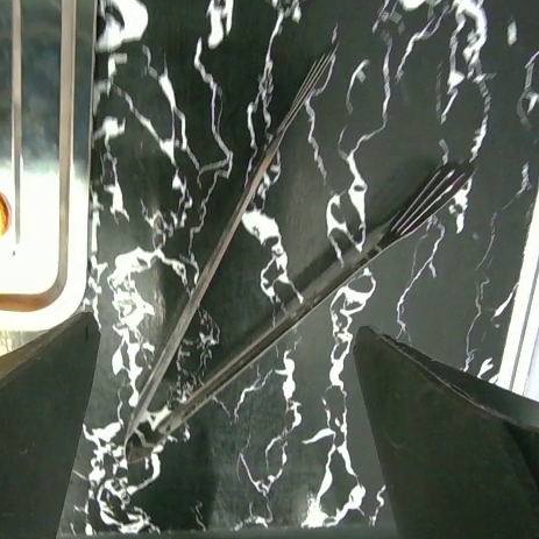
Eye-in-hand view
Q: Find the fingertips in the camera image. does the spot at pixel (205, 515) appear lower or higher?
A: lower
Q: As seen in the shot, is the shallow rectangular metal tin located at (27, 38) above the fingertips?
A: yes
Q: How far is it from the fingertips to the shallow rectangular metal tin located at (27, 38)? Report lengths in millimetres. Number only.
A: 200
